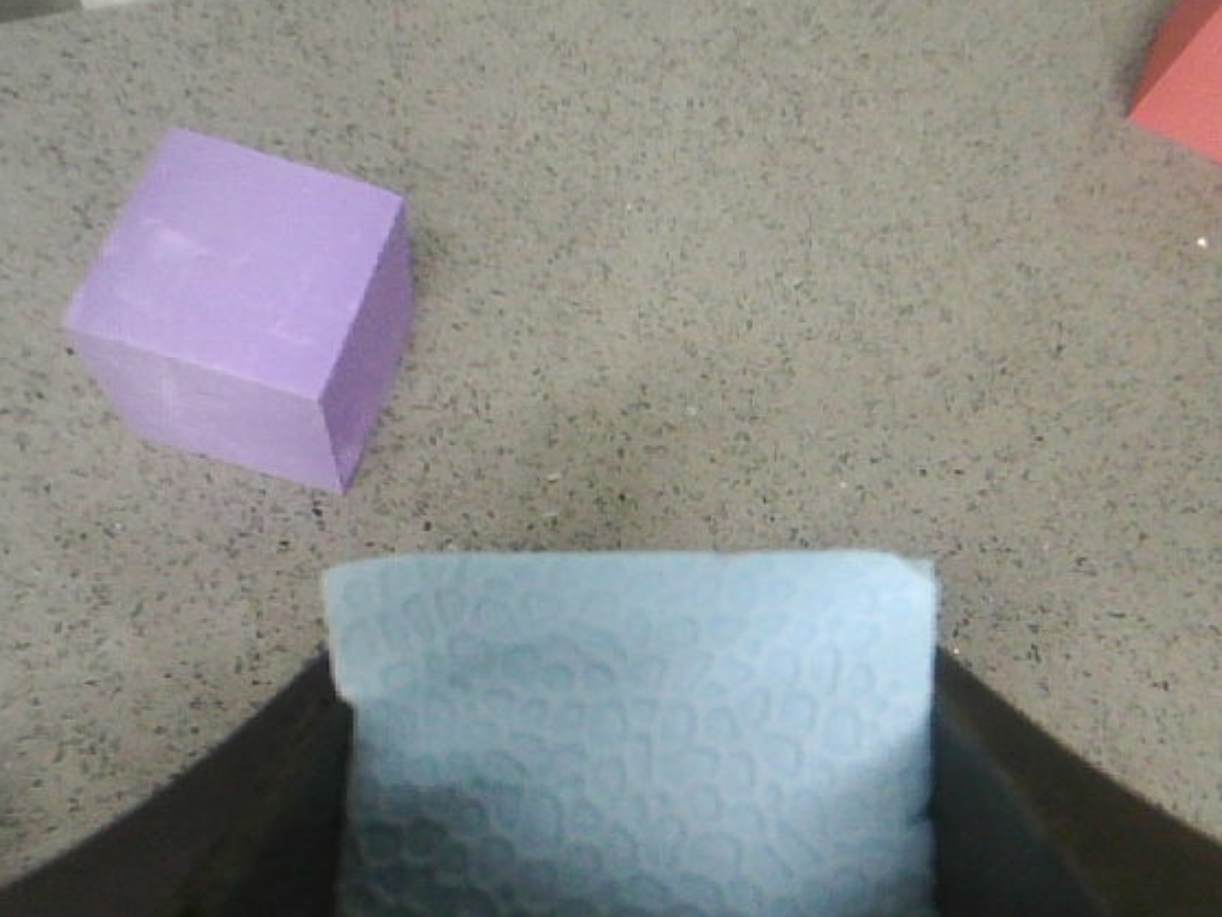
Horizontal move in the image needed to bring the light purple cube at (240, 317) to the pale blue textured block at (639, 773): right.
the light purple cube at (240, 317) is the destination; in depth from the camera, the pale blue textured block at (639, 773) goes farther
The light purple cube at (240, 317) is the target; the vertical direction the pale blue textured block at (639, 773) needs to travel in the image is up.
